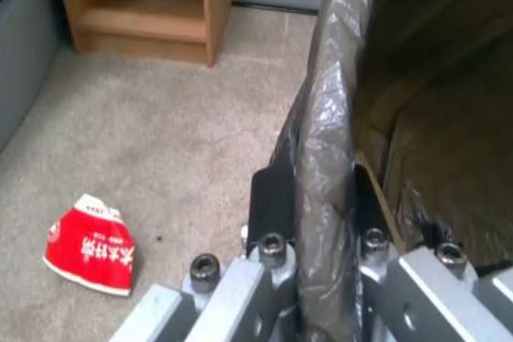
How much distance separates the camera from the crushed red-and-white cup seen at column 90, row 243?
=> Approximately 56.8cm.
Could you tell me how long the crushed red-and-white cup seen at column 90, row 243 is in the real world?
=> Approximately 15.0cm.
